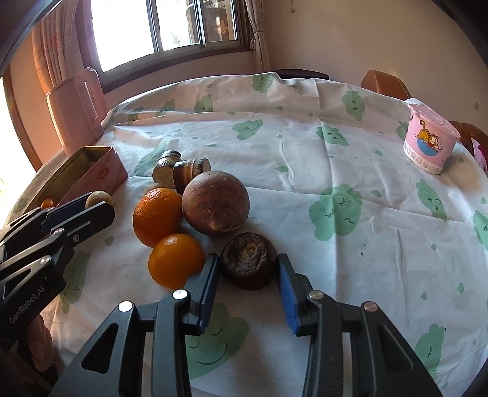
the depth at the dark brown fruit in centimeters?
10.8 centimetres
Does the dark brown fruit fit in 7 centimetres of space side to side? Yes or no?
yes
